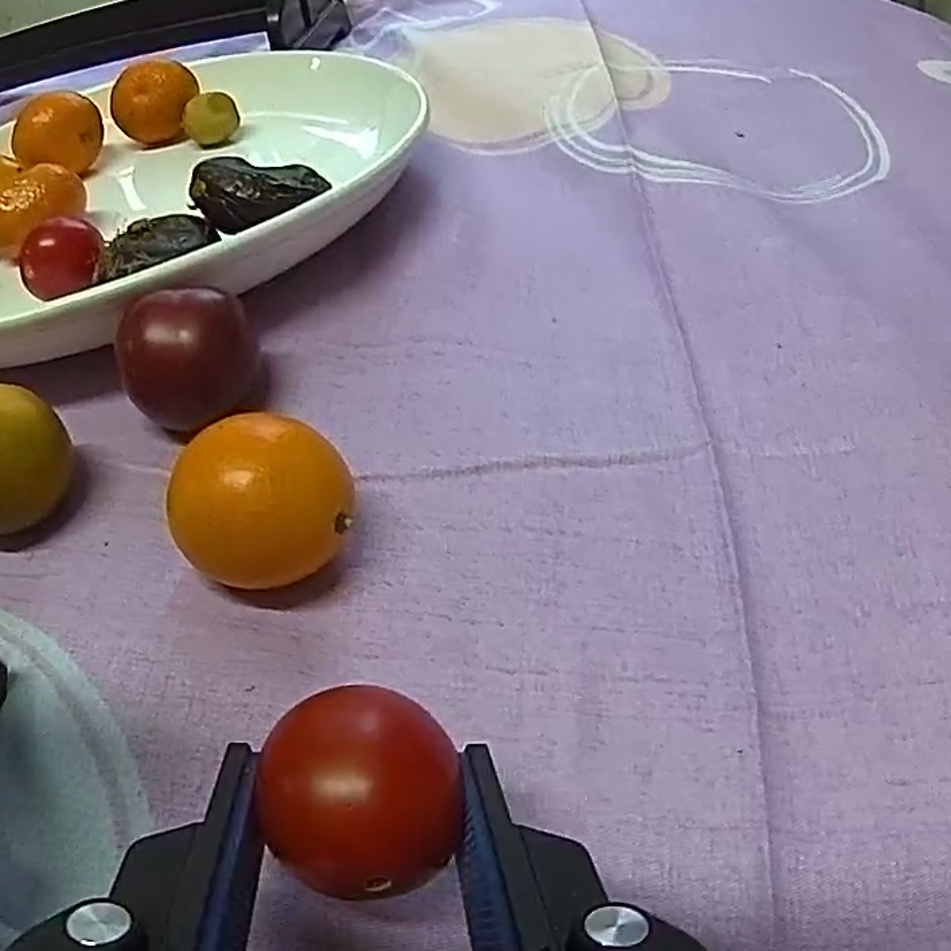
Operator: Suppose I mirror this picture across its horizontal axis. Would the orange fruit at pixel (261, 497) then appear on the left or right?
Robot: left
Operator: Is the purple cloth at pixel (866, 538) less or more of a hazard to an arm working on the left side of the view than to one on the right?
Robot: less
